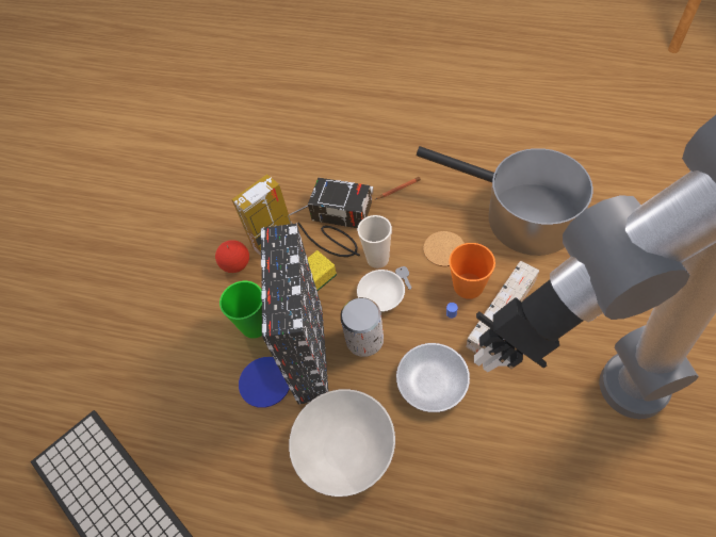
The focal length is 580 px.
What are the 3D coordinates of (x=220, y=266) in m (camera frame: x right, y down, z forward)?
(-0.286, -0.003, 1.226)

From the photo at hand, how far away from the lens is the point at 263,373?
1123mm

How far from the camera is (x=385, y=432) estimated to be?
3.329ft

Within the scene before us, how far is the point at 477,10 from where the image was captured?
5.475ft

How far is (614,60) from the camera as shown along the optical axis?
1.510 m

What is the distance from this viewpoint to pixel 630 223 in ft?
1.882

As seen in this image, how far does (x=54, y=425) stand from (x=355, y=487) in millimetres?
581

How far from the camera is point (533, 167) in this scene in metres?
1.263

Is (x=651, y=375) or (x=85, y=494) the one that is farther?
(x=85, y=494)

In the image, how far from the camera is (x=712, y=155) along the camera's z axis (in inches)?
20.00

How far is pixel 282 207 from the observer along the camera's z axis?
120.7 cm

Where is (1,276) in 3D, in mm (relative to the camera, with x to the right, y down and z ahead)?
(-776, 17, 1307)

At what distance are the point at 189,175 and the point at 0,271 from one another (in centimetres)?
45.4

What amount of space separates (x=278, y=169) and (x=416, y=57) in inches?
20.43

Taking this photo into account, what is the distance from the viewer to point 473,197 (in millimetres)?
1308

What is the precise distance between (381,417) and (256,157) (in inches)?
28.86

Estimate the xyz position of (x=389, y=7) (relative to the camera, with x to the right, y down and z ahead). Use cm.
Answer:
(9.3, -76.6, 170.7)

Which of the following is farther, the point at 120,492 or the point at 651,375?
the point at 120,492

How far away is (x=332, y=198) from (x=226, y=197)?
0.275m

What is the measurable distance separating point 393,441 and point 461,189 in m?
0.612
